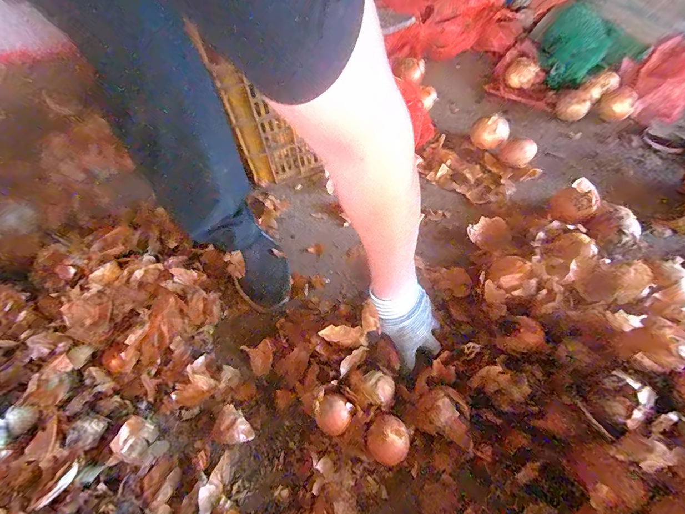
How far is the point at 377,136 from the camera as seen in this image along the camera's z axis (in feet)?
0.85

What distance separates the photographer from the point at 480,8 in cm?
96.1

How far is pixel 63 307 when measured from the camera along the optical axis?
1.833 ft

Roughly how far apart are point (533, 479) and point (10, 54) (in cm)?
198.0

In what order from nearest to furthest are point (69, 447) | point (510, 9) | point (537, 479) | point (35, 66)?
point (537, 479) → point (69, 447) → point (510, 9) → point (35, 66)

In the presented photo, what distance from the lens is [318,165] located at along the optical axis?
2.593ft

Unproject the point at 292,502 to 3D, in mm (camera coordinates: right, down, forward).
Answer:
(-67, 331, 434)

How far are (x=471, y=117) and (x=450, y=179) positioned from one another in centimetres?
25.2

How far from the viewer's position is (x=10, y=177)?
77.0 cm

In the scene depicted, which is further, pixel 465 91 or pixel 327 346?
pixel 465 91

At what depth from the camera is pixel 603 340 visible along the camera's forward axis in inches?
17.29

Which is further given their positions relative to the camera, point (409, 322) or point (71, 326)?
point (71, 326)

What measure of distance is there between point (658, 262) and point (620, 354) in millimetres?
223

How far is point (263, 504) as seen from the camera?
434mm

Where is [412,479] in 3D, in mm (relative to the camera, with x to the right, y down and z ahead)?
(96, 304, 439)

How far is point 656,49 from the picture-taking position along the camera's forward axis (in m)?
0.87

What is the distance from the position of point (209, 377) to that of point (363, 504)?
0.30 m

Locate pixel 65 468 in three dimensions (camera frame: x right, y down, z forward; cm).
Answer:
(-38.1, 29.1, 44.2)

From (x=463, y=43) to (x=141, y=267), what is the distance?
3.559 ft

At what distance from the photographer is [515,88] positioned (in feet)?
3.02

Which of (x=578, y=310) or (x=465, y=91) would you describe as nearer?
(x=578, y=310)

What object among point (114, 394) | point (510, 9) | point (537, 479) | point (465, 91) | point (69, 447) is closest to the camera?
point (537, 479)

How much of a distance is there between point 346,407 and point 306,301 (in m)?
0.21
